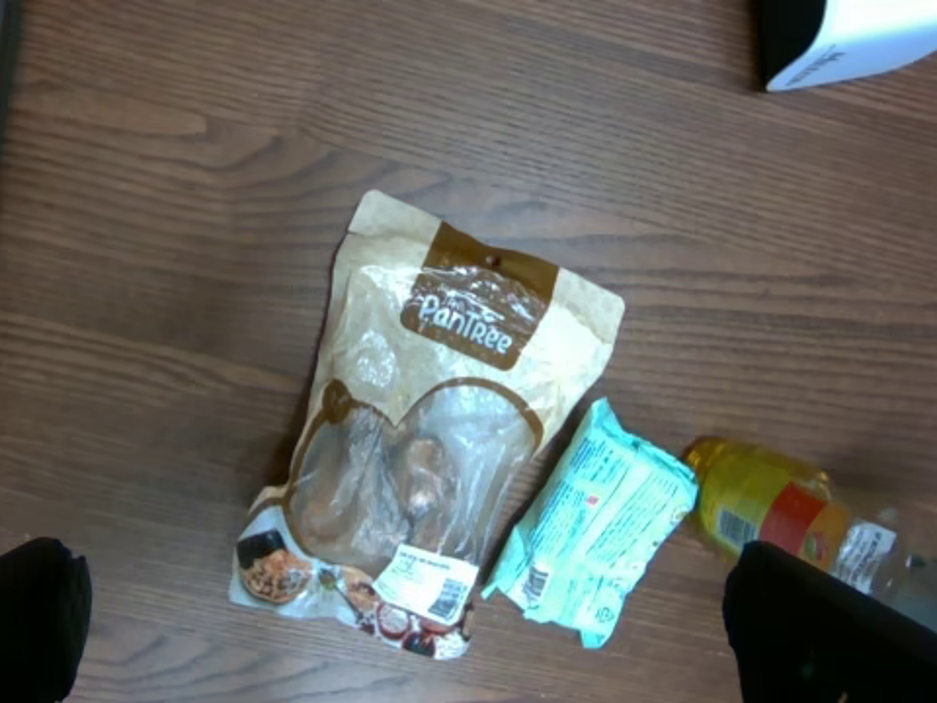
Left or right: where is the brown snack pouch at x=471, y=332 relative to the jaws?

Right, that's it.

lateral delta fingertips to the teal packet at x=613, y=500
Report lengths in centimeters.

About 12.1 centimeters right, I think.

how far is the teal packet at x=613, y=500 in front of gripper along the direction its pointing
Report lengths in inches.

Close to 7.7 inches.

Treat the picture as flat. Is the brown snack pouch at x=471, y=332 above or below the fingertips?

The brown snack pouch at x=471, y=332 appears above the fingertips in the picture.

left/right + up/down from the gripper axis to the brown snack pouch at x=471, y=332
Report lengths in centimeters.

Shift 4.4 centimeters right and 6.4 centimeters down.

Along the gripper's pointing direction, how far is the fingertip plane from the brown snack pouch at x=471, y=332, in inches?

Roughly 9.1 inches ahead of the tips.

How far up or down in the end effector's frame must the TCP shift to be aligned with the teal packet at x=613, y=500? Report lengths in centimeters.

It's 14.6 centimeters down.

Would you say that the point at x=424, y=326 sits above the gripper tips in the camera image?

Yes.

